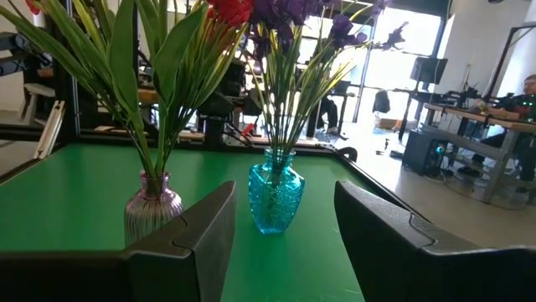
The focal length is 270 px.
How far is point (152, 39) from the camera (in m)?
0.205
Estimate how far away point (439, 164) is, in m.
3.240
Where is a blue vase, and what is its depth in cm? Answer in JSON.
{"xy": [276, 183], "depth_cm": 38.5}
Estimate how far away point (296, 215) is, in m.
0.480
